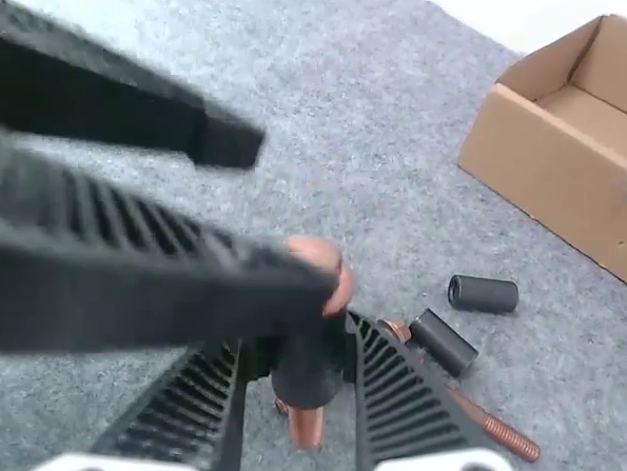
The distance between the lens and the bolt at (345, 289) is 10.0 cm.
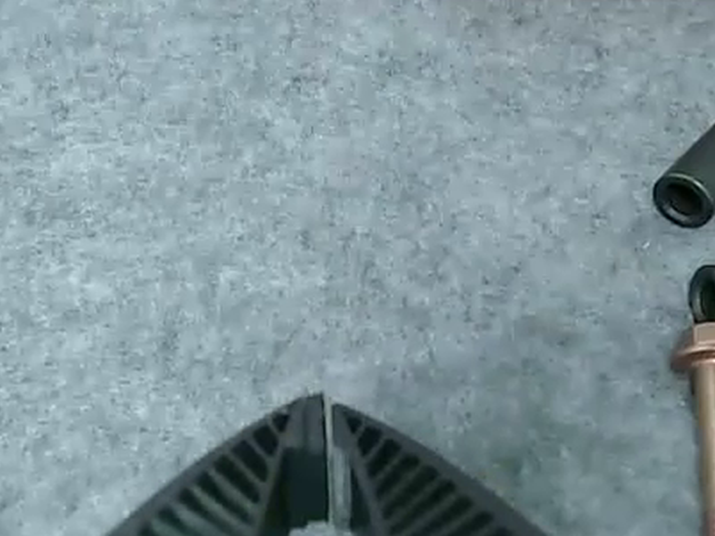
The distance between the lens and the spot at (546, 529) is 18.2 cm.
